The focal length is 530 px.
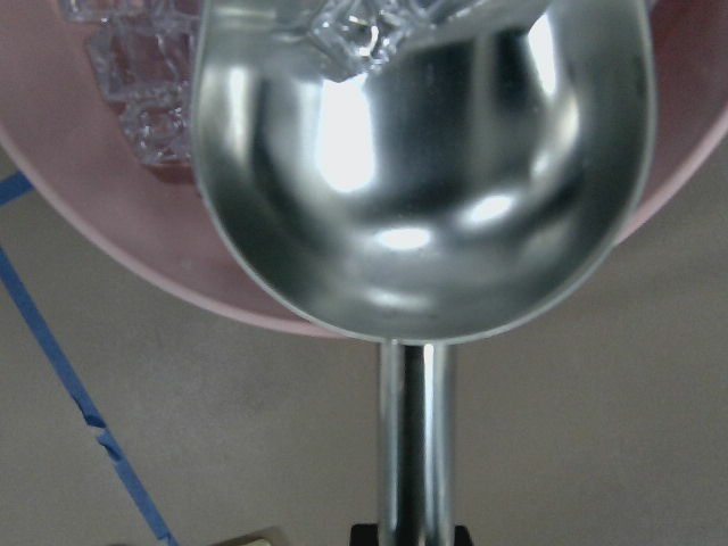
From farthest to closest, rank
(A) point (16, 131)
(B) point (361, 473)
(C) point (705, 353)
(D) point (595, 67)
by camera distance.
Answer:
(B) point (361, 473) > (C) point (705, 353) > (A) point (16, 131) > (D) point (595, 67)

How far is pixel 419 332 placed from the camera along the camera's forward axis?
0.11 metres

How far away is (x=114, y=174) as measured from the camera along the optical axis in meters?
0.16

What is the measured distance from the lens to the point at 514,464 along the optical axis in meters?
0.25

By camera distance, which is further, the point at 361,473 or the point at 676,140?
the point at 361,473

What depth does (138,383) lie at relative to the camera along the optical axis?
10.45 inches

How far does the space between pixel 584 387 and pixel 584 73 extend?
158 millimetres

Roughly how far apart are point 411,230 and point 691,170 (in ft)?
0.21

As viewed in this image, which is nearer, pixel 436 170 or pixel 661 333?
pixel 436 170

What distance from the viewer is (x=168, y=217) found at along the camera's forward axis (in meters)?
0.16

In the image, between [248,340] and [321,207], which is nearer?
[321,207]

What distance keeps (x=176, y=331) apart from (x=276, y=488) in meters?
0.10

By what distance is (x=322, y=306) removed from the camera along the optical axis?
0.12 meters

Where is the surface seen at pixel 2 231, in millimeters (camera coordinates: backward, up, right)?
(-252, 19, -175)

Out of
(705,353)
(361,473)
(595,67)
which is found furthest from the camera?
(361,473)

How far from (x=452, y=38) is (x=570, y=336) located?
0.15 meters

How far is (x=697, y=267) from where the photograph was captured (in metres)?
0.21

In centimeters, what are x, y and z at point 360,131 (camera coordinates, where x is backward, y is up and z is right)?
(-12.5, 3.3, -0.1)

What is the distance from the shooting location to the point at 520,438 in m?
0.24

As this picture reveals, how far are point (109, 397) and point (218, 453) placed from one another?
0.06 meters

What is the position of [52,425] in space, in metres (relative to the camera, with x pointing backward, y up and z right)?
(-0.280, -0.083, -0.167)

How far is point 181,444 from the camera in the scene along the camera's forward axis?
27.2 cm

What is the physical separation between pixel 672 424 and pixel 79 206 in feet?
0.81
